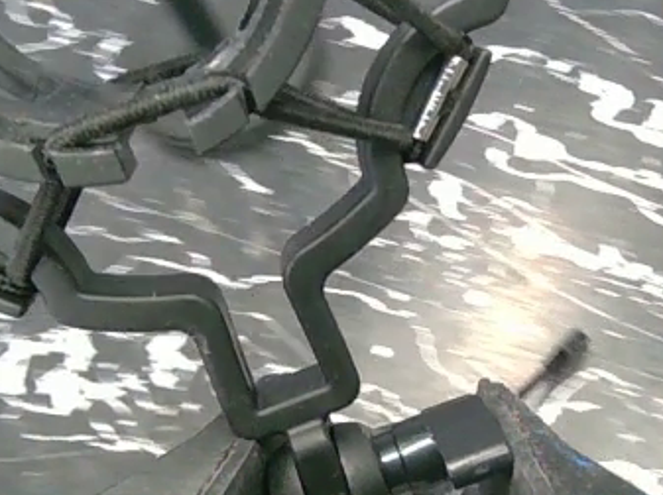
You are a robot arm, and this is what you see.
How much distance separates the camera from the point at column 231, row 116 in m? No need to be exact. Reply in plain English.
Estimated at 0.09 m.

Work out how far the point at column 296, row 162 is from the camera's viewpoint. [m] No need to be exact. Reply in plain English.
It's roughly 0.39 m from the lens.

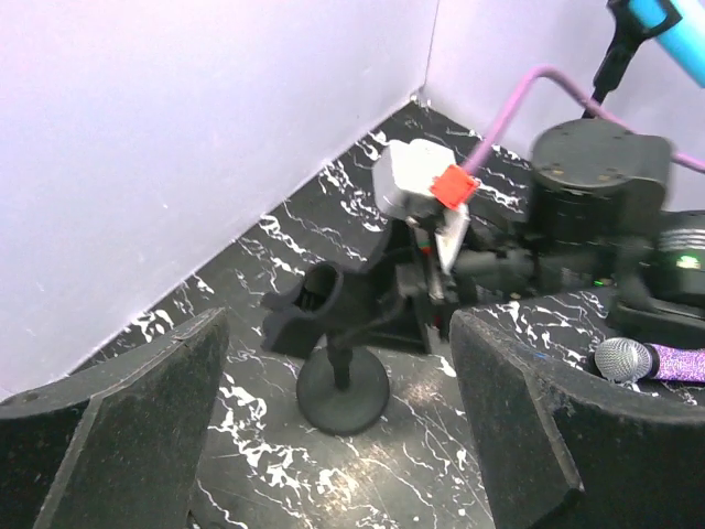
How much distance separates the camera from the point at column 47, row 31 in m? No need to be exact. Reply in plain English.
Estimated at 0.33 m.

Work out how far the point at column 69, row 492 is from the camera's viewpoint. [m] No need to be exact. Reply in plain English.
It's roughly 0.07 m from the lens.

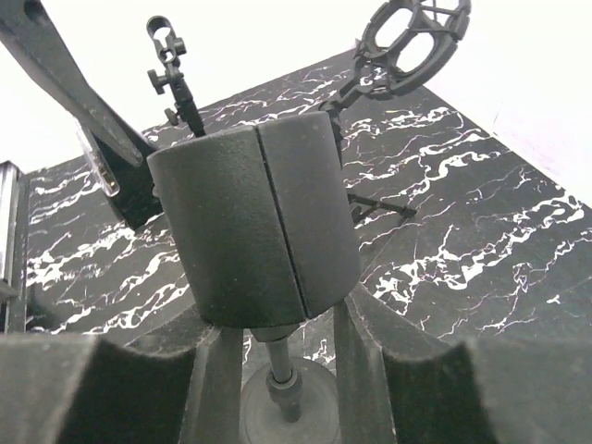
How much distance separates the camera from the point at column 554, row 95 in m? No need to be exact. Reply in plain English.
Estimated at 0.44 m.

Work out how far the point at column 164, row 178 is from the camera's viewpoint. [m] No need to be exact. Reply in plain English.
It's roughly 0.09 m from the lens.

